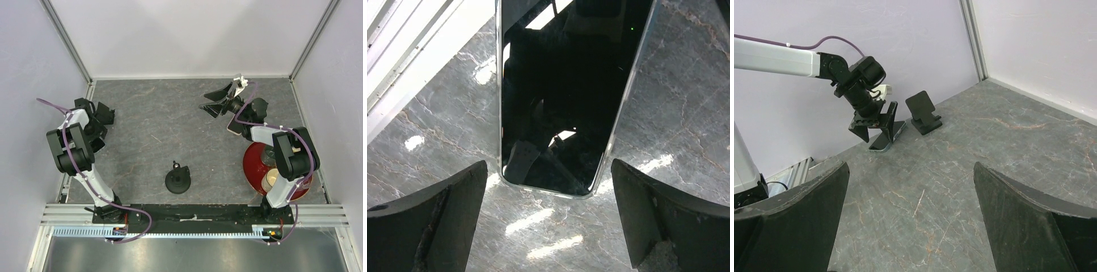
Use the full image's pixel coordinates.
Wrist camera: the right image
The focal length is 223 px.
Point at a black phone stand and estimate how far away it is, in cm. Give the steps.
Position in the image: (924, 112)
Opposite edges: (913, 95), (932, 130)
Apparent size = √((932 − 913)² + (130 − 95)²) = 40 px
Real size ≈ 11.4 cm
Depth = focal length × real size ÷ apparent size = 223 × 11.4 ÷ 40 = 63.6 cm
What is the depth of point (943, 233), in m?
0.381
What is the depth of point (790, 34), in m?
0.644
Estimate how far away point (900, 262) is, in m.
0.370
